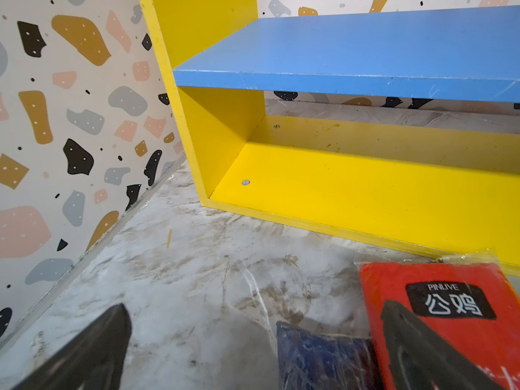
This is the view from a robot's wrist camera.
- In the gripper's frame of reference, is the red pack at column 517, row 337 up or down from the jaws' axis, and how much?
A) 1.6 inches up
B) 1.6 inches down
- B
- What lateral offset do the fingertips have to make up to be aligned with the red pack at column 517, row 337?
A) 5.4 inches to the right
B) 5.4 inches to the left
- A
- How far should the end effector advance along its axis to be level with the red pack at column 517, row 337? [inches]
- 0.7 inches
